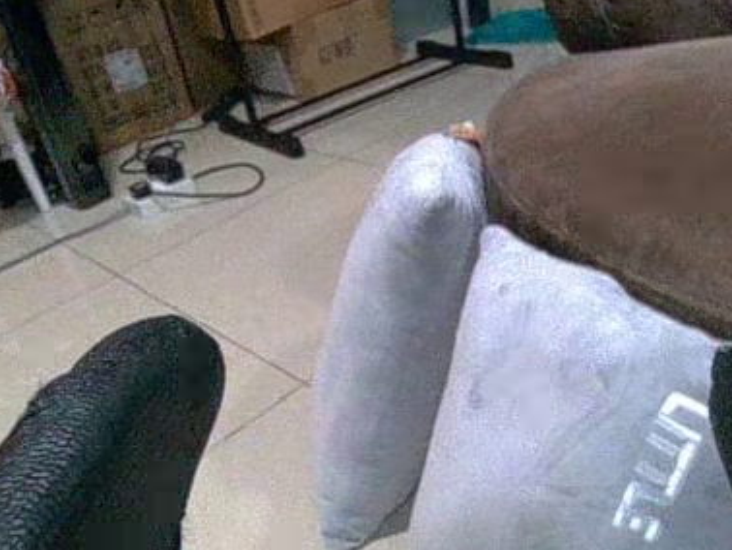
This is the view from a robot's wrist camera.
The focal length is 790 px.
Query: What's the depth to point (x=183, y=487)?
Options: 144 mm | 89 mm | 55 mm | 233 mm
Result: 89 mm
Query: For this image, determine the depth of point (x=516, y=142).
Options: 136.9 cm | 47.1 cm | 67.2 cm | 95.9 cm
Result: 67.2 cm
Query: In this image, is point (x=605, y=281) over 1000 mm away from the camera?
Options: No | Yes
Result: No
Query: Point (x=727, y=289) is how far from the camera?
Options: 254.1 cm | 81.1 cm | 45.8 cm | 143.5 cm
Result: 45.8 cm
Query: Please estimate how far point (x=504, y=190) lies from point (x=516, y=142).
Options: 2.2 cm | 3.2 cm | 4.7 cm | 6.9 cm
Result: 4.7 cm
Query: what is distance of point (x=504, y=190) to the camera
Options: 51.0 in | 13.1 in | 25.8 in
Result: 25.8 in
